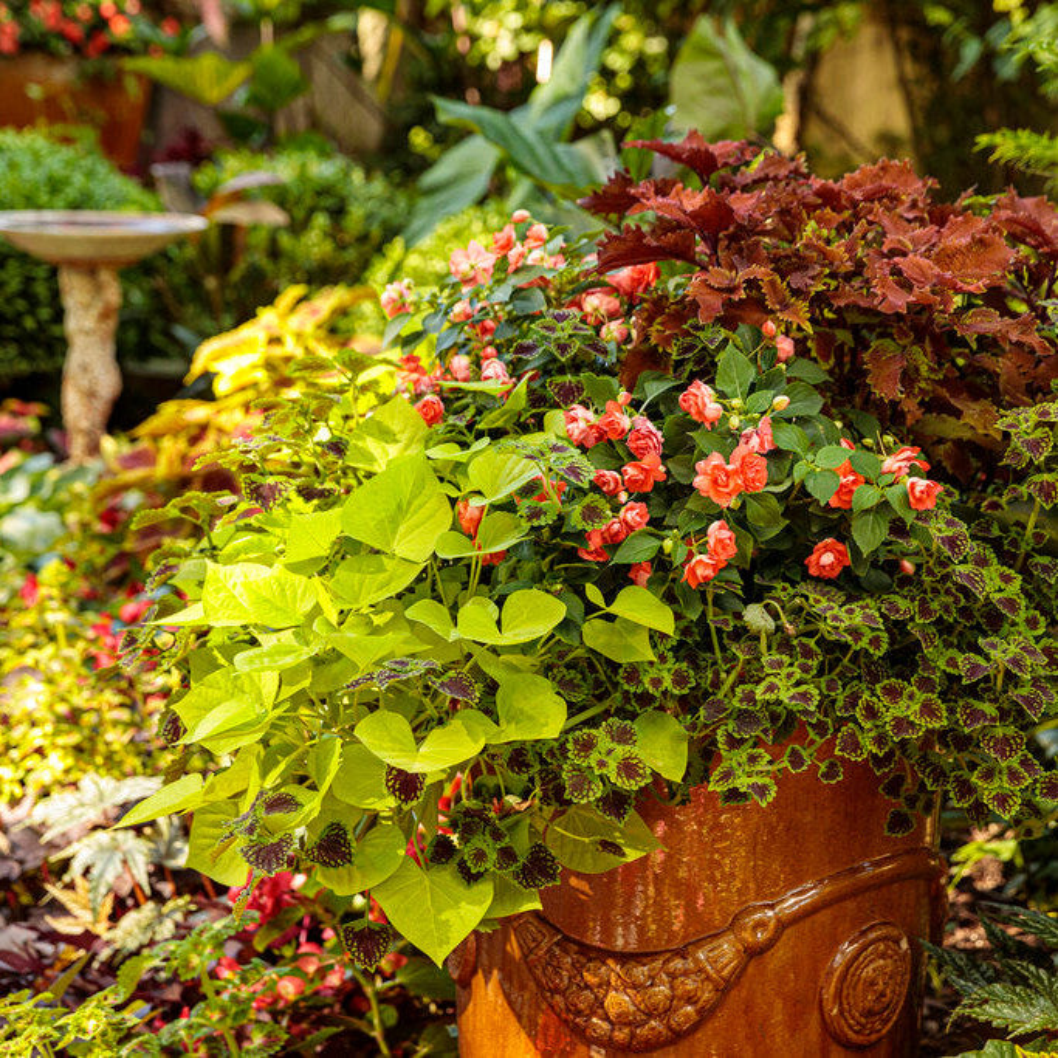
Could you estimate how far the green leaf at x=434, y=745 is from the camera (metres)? Roughly 1.38 m.
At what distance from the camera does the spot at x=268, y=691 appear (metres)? Roughly 1.40 m.
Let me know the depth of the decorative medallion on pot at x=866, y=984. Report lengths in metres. Roughly 1.54 m.
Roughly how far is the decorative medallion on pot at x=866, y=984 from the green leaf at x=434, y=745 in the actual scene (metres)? Roughly 0.46 m.
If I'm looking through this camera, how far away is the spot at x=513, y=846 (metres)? Roughly 1.43 m.
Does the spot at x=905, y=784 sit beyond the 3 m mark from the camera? No.
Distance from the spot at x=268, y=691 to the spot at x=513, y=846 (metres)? Roughly 0.23 m.
